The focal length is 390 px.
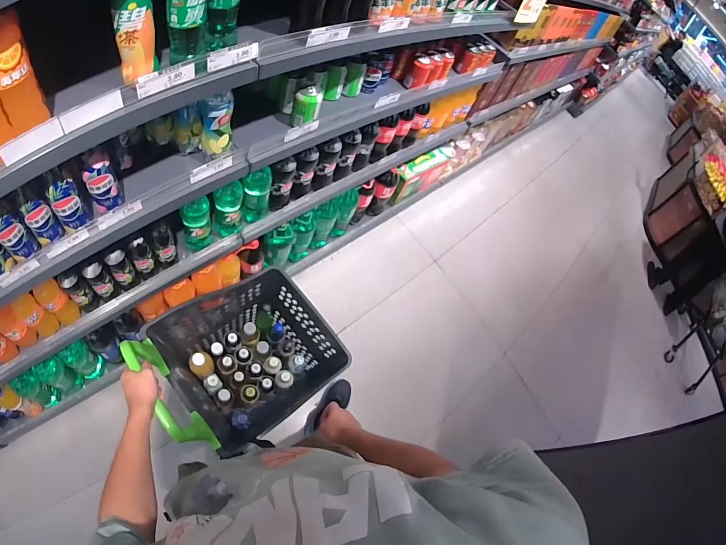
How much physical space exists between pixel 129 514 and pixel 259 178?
86.4 cm

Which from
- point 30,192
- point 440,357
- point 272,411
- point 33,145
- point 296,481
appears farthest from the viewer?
point 440,357

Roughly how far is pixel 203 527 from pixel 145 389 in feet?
1.119

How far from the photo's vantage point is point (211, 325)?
1.157 meters

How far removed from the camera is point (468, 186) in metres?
2.304

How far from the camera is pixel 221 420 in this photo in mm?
1184

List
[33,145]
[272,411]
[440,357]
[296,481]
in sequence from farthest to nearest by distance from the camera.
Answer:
[440,357] → [272,411] → [33,145] → [296,481]

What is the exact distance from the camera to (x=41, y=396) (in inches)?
37.40

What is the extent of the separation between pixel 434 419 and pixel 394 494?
1.430 m

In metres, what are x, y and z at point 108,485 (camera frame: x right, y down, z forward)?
(-0.333, 0.305, 0.389)

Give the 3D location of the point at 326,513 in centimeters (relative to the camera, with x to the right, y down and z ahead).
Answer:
(-2.1, 19.6, 27.0)

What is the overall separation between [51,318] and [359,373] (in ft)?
3.835

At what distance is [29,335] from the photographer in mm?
745

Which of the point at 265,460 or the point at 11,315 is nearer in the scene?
the point at 265,460

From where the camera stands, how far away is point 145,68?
454 mm

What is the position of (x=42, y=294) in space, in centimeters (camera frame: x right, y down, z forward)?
(-74.1, 6.0, 67.5)

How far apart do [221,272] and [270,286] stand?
7.16 inches

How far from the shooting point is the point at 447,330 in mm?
1799

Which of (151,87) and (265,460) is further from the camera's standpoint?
(151,87)

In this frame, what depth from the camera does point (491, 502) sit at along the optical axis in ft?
0.795

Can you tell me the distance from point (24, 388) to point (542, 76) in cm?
291.5

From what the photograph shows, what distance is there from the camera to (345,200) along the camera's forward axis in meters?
1.470

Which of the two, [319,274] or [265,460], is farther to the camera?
[319,274]
